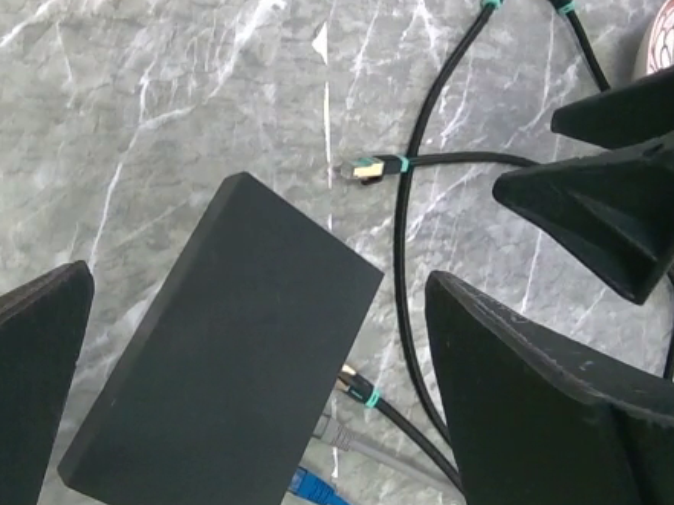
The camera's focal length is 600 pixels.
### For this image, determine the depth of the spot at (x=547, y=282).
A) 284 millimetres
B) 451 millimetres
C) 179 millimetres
B

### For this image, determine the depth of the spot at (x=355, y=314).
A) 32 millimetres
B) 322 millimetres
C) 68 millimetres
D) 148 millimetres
B

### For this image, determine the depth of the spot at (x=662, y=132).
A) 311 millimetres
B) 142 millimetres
A

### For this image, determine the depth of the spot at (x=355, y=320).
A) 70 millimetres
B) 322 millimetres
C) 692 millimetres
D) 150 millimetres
B

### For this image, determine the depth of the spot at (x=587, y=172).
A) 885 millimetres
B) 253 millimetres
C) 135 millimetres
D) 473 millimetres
B

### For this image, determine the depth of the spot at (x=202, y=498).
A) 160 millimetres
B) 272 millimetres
B

